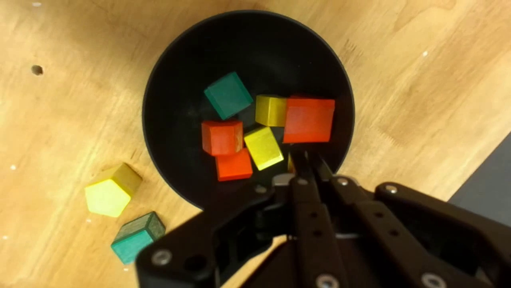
**Would the test x > width / 2 evaluate to true for the green block at <137, 237>?**
no

**If a push sent the green block at <137, 237> sliding toward the green cube at <228, 96>, which direction would it head from the camera's viewpoint, left or right?**
right

